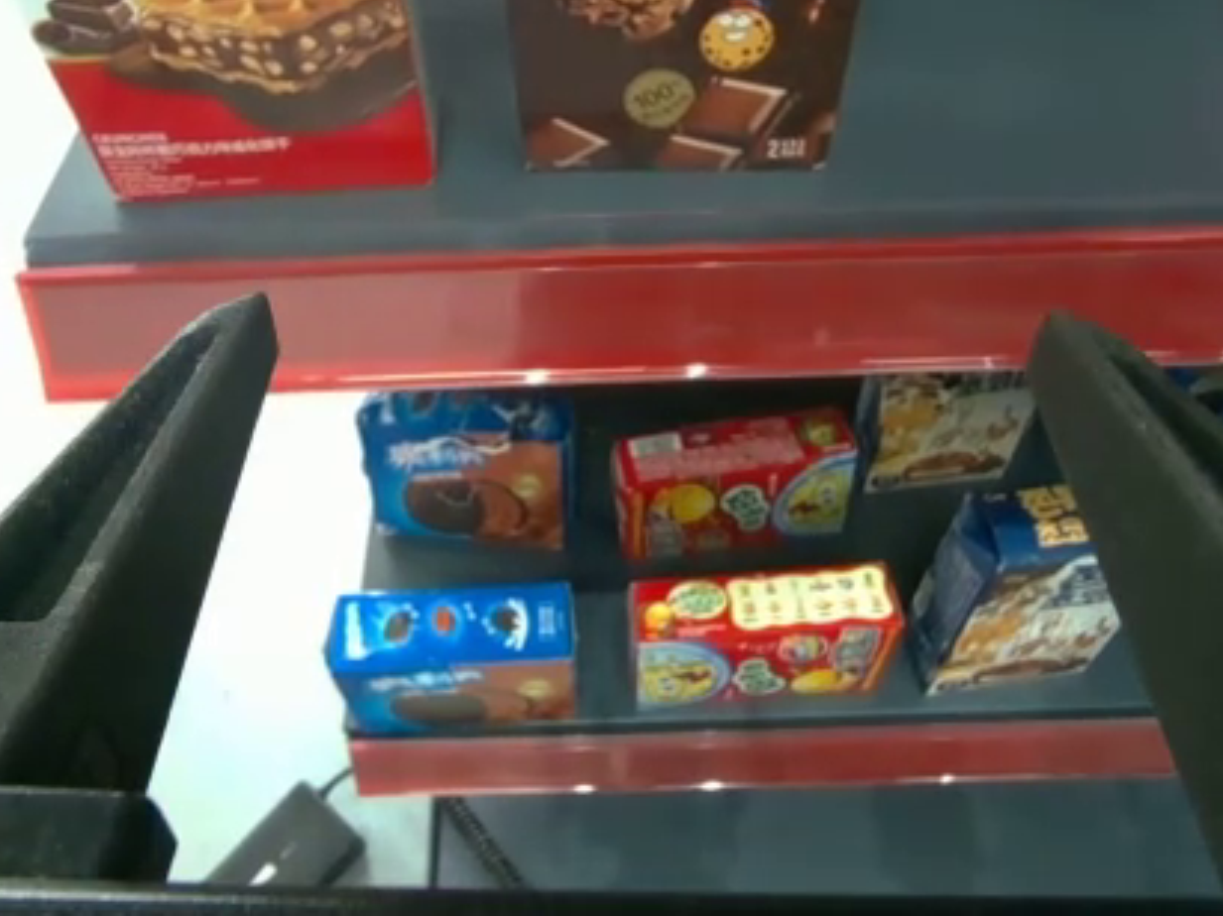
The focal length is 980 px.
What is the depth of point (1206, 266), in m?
0.250
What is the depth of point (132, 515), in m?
0.091
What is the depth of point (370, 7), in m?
0.226
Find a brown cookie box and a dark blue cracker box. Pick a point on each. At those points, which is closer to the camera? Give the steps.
Brown cookie box: pixel (644, 96), depth: about 24.3 cm
Dark blue cracker box: pixel (450, 658), depth: about 48.3 cm
Depths: 24.3 < 48.3
Closer to the camera: brown cookie box
